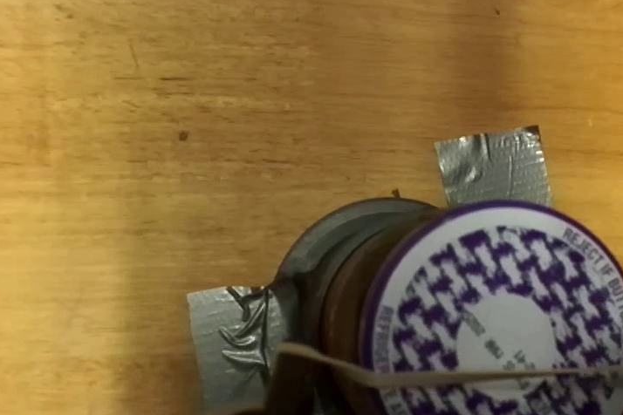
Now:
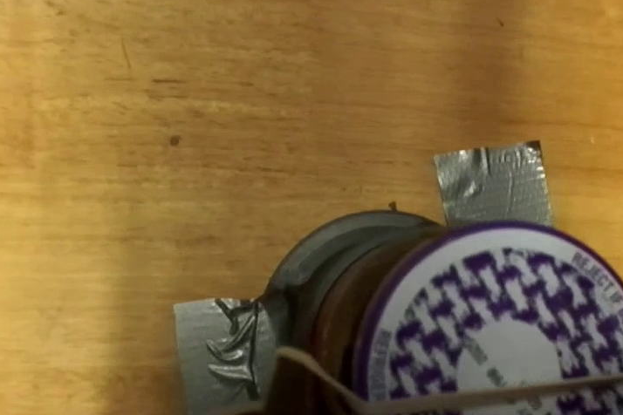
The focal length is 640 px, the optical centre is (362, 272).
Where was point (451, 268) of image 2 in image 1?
[448, 247]
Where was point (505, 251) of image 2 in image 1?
[499, 229]
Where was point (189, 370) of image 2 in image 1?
[204, 356]
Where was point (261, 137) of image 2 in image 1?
[266, 130]
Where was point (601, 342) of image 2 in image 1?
[593, 312]
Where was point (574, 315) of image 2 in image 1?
[566, 287]
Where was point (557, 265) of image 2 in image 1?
[549, 241]
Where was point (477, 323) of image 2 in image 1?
[474, 297]
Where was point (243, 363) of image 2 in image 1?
[256, 348]
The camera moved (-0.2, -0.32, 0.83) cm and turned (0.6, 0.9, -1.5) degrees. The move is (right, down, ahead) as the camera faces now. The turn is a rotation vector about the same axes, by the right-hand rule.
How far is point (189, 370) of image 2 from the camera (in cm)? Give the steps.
In image 1: (204, 356)
Lens distortion: small
Without the rotation = (204, 356) rotated by (-0.6, -0.9, 1.5) degrees = (191, 359)
Disparity in y = 359 − 370 = -11 px
Pixels from centre = 359 − 272 = 87 px
Depth = (focal length × move down − pixels from centre × move ahead) ÷ disparity = (640 × (-0.32) − 87 × 0.83) ÷ (-11) = (-204.8 − 72.21) ÷ (-11) = -277.01 ÷ (-11) = 25.2 cm
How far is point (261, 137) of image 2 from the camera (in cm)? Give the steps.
In image 1: (266, 130)
Lens distortion: small
Without the rotation = (266, 130) rotated by (-0.6, -0.9, 1.5) degrees = (260, 134)
Disparity in y = 134 − 137 = -3 px, too small to triangulate
Depth by eye ≈ 25.8 cm
